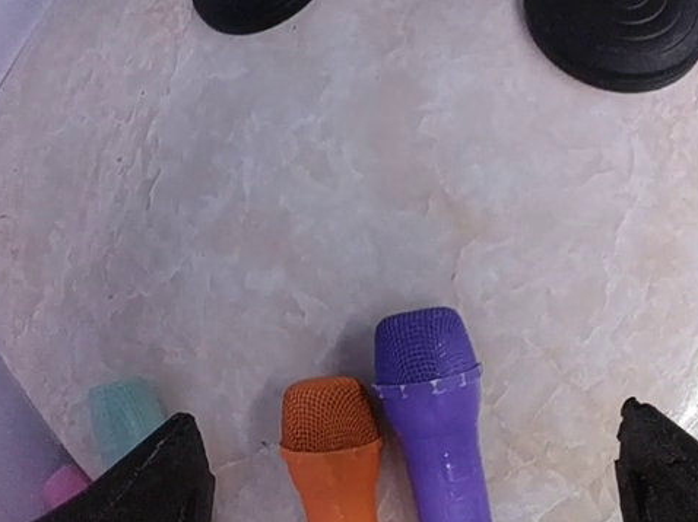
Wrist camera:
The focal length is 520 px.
Ignoring sideways offset, the purple microphone at (428, 372) is ahead of the fingertips along the gripper's axis by 3.4 inches.
The black stand at (627, 29) lies ahead of the gripper tips, along the gripper axis, by 8.0 inches.
To line the gripper up with the black stand at (627, 29), it needs to move 4.7 inches right.
Relative to where the jaws point in the wrist view, the black stand at (627, 29) is 2.1 inches up.
